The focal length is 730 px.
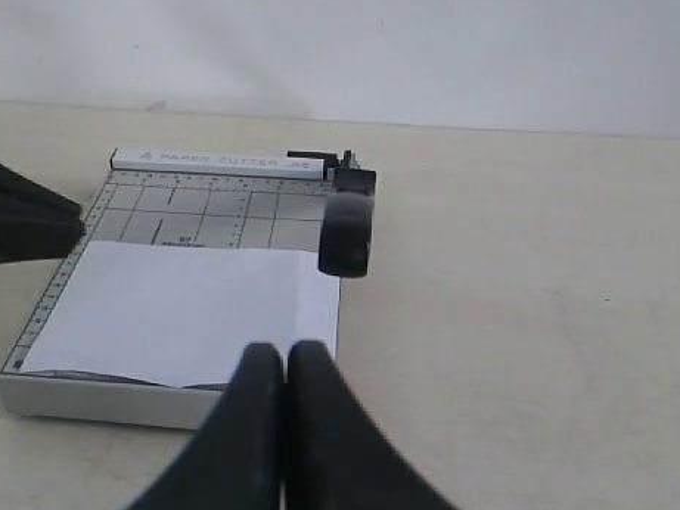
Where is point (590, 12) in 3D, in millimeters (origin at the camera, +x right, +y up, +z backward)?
(206, 201, -608)

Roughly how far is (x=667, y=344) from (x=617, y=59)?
0.27 meters

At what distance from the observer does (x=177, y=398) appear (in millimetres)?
398

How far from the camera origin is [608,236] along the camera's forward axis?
571mm

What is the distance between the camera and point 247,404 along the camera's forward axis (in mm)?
95

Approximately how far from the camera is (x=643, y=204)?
0.60 metres

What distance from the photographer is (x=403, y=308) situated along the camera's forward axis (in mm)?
502

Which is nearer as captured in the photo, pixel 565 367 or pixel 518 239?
pixel 565 367

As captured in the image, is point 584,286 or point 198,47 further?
point 198,47

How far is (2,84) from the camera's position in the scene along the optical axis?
696 millimetres

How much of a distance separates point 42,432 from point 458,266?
297 mm

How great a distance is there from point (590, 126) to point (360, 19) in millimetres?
233

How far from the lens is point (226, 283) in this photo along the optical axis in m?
0.46

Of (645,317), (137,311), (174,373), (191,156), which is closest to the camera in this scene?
(174,373)

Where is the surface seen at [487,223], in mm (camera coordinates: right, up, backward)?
(114, 25, -577)

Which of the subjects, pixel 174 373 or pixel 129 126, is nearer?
pixel 174 373

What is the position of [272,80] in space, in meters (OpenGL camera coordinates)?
(-0.063, 0.164, -0.671)

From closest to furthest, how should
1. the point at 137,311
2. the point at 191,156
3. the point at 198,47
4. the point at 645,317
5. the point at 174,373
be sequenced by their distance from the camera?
the point at 174,373, the point at 137,311, the point at 645,317, the point at 191,156, the point at 198,47

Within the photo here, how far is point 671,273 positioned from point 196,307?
0.34 m

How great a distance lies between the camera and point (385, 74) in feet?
2.16

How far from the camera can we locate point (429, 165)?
637 millimetres

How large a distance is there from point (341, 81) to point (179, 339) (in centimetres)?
33.8

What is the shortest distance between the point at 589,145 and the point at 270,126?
0.29 metres
